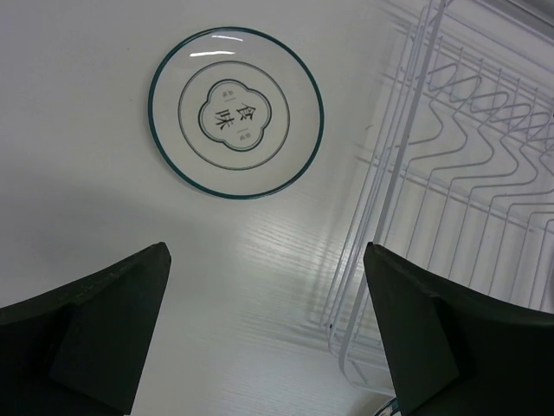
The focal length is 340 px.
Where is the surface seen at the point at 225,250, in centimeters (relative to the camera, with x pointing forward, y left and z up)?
(35.1, 5.7, -4.3)

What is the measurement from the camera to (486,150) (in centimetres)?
43.6

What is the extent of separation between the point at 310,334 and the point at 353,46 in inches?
13.16

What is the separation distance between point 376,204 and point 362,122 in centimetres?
9.6

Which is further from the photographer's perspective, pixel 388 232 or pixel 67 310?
pixel 388 232

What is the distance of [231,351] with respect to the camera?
1.141 ft

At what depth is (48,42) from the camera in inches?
12.73

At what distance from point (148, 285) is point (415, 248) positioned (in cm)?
34.9

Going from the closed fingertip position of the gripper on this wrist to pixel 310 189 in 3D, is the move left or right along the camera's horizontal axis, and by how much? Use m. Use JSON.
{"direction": "right", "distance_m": 0.040}

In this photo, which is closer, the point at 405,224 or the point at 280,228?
the point at 280,228

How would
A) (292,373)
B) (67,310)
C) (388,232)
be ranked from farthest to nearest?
(388,232), (292,373), (67,310)

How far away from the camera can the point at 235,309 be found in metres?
0.35

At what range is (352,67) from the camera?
15.61 inches

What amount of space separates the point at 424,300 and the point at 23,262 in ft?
1.16

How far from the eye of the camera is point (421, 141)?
41.0 cm

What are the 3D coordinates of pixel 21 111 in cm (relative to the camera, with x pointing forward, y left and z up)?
(31.5, 24.3, 9.1)

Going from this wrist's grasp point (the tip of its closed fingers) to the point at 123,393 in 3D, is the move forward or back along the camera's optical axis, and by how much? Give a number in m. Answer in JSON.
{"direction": "back", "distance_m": 0.045}

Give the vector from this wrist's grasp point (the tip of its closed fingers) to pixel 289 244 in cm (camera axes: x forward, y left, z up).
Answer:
(21.9, -1.7, -2.1)

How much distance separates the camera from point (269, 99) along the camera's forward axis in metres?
0.37

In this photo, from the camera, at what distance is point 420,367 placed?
0.09 meters

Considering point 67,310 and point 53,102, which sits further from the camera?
point 53,102

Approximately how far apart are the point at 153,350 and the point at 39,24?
1.092 ft

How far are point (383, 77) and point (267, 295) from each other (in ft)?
0.94

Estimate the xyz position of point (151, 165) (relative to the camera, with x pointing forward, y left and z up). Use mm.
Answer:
(339, 129, 43)

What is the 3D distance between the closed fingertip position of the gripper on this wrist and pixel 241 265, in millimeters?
212

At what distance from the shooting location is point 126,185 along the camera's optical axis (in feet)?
1.09

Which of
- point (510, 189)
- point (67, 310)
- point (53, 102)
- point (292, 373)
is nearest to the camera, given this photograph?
point (67, 310)
